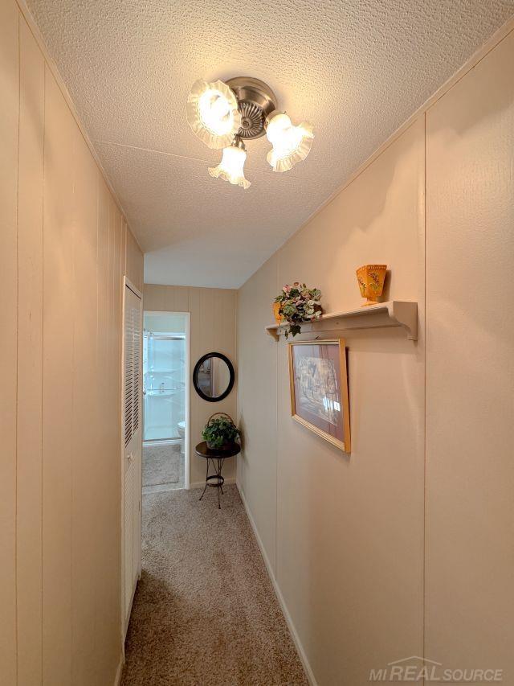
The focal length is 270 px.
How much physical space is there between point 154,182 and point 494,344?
4.62ft

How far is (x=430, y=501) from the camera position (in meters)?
0.80

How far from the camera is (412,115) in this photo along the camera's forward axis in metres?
0.86

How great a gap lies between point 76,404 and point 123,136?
3.12ft

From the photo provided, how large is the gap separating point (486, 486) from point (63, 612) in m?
1.23

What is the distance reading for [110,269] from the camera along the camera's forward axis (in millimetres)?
1297

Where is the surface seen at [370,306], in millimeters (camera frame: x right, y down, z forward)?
(387, -126, 919)

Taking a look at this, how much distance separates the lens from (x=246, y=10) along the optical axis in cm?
58

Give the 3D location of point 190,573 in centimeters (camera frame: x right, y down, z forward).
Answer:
(-53, 184, 216)

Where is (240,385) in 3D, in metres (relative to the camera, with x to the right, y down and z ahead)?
(-0.21, 0.55, 3.48)

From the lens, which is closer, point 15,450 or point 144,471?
point 15,450

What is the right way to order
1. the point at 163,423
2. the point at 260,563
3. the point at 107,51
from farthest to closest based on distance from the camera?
the point at 163,423 → the point at 260,563 → the point at 107,51

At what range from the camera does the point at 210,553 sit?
2.36 metres

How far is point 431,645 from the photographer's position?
0.79 meters

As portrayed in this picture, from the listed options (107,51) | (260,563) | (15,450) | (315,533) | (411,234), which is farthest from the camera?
(260,563)

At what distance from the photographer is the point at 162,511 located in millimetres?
2965

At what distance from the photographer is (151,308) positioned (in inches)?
135

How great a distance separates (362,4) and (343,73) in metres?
0.15

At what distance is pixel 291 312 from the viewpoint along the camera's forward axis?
1397 mm

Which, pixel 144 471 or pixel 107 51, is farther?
pixel 144 471

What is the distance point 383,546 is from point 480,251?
1.02m

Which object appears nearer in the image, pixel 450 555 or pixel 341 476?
pixel 450 555

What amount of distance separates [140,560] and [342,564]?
1.78 meters
